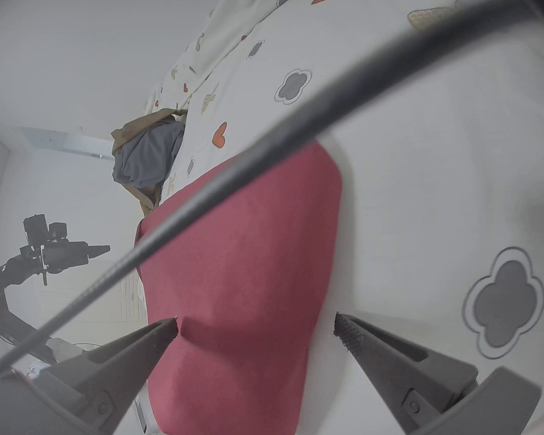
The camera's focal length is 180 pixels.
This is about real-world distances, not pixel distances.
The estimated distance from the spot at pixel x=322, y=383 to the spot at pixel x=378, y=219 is 111 mm.
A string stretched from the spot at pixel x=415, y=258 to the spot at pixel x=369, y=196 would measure 42 mm.
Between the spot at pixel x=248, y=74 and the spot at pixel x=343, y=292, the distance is 318 mm.
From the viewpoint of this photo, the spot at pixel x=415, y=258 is 73 mm away.
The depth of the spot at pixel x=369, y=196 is 96 mm.
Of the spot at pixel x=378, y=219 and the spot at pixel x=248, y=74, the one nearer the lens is the spot at pixel x=378, y=219.
